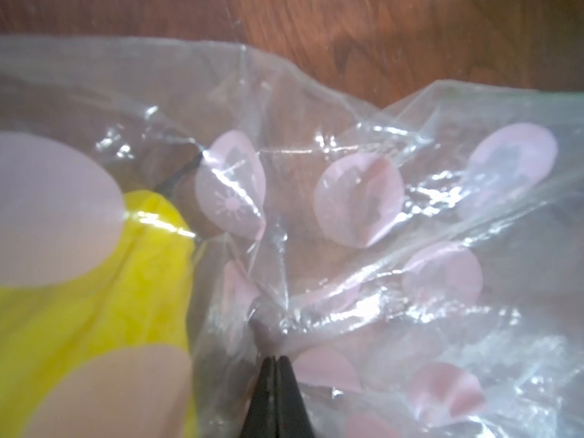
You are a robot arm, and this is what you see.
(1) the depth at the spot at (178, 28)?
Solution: 7.9 centimeters
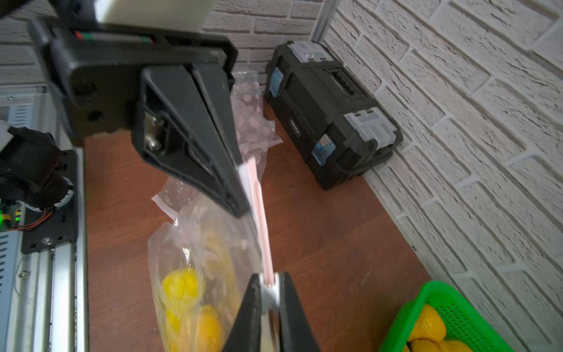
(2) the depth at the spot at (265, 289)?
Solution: 8.4 centimeters
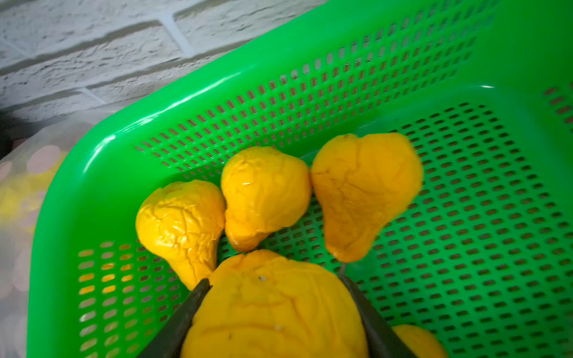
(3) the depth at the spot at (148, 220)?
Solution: 13.9 centimeters
